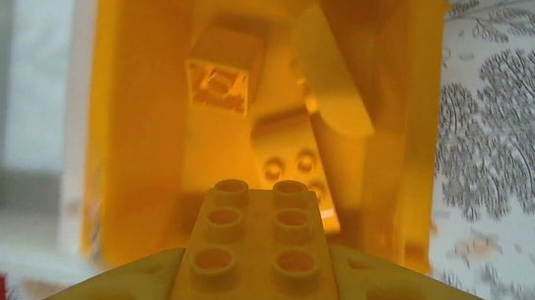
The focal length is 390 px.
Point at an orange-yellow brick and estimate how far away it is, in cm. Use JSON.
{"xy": [254, 292], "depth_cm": 6.7}
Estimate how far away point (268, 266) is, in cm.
7.5
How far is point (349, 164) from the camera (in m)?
0.201
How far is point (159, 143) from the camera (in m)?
0.189
